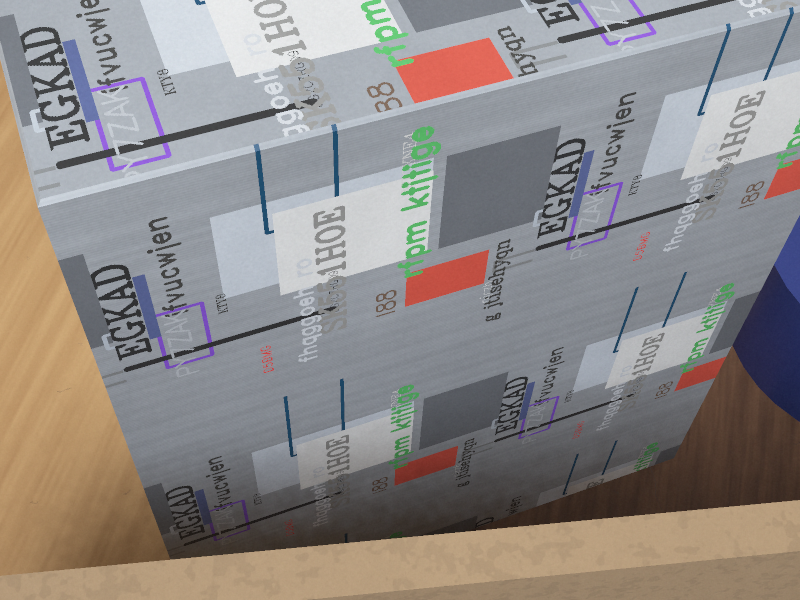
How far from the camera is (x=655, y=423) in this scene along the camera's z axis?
0.33 metres

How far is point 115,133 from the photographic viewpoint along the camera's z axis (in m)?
0.18

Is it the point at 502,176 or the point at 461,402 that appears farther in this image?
the point at 461,402

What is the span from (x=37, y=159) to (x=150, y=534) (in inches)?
7.85

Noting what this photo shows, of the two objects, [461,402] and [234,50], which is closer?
[234,50]

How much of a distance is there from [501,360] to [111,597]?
0.13m

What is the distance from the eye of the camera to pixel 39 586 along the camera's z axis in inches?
6.35

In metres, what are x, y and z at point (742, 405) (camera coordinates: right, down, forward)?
(0.117, 0.036, 0.378)

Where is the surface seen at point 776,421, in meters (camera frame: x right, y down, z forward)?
(0.127, 0.041, 0.375)

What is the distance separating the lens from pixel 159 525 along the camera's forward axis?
0.27m

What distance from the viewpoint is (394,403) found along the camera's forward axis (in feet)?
0.86

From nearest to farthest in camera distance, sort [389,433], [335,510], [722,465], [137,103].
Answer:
[137,103] < [389,433] < [335,510] < [722,465]

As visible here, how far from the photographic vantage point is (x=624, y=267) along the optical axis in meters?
0.25

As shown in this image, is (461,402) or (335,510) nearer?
(461,402)

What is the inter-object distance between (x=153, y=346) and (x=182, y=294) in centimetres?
1.5

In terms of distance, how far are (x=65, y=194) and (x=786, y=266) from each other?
252 millimetres

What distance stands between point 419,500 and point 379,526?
0.01 m

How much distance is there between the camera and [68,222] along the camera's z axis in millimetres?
173

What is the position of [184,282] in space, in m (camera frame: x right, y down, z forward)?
(-0.038, -0.003, 0.195)

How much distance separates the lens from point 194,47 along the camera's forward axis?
0.19 metres

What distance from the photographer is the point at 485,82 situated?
184 mm

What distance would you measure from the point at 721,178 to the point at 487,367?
70 mm

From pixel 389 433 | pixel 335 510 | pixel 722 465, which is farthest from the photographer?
pixel 722 465
